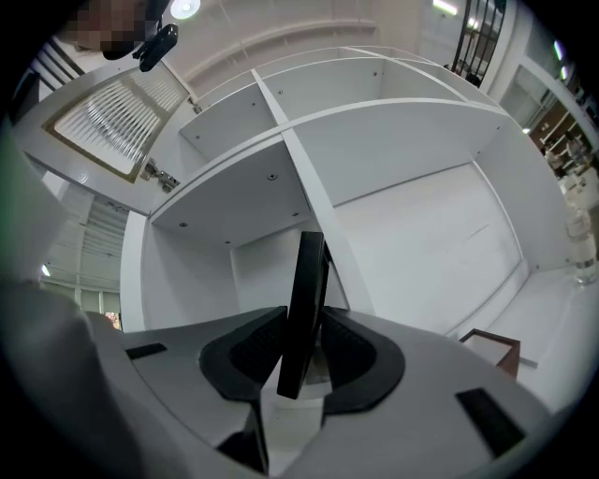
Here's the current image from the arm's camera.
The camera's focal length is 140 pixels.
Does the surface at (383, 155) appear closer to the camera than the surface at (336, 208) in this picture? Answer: Yes
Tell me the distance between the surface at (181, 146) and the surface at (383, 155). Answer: 52.0 centimeters
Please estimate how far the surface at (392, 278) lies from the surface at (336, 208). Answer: 22.6 centimeters
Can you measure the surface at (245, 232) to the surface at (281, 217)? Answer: 9.4 centimeters
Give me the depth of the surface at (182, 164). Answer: 29.3 centimeters
